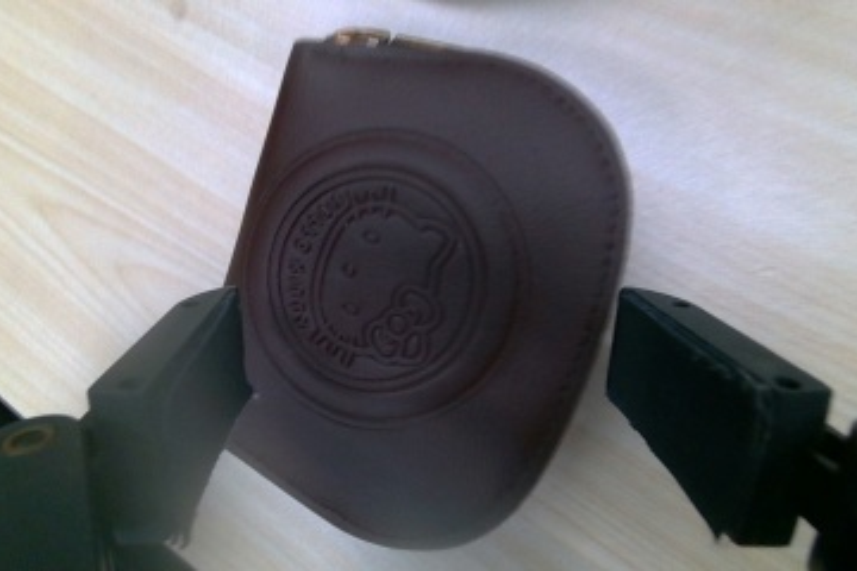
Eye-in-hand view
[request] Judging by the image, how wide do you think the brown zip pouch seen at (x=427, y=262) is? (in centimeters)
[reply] about 8.2 cm
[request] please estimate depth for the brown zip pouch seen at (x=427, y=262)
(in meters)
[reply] about 0.109 m
